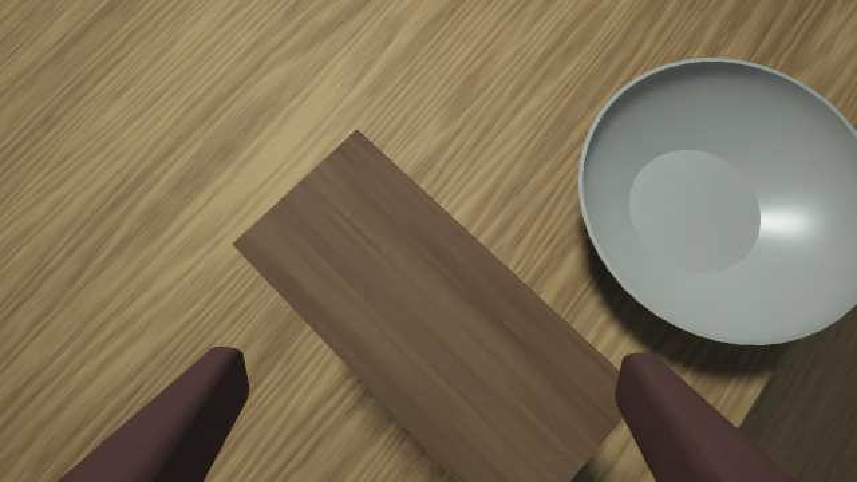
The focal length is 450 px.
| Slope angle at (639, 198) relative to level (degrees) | 0 |
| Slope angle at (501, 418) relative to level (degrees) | 0 |
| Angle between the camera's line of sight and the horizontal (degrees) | 77 |
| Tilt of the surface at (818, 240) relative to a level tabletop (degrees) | 37 |
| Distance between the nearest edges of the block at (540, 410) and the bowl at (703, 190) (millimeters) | 52 |
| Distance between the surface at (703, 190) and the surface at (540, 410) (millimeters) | 211 |
